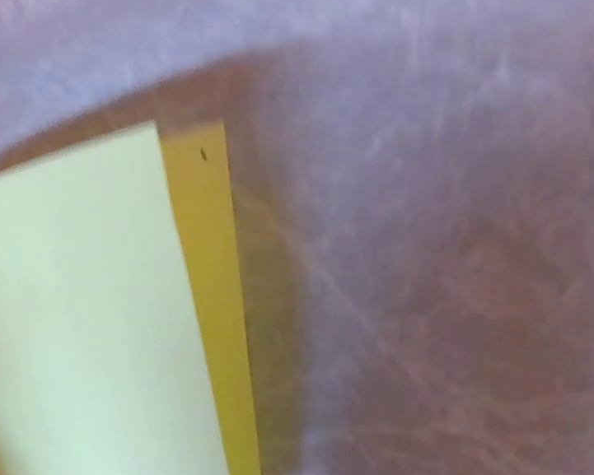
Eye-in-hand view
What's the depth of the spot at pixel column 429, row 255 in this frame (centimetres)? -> 10 cm
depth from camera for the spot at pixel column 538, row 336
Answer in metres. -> 0.09 m
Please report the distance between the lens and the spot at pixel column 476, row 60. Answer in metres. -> 0.10 m
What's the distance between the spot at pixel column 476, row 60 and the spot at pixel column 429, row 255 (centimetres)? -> 4 cm
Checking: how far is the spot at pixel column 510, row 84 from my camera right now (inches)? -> 4 in
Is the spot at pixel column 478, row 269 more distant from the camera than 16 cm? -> no
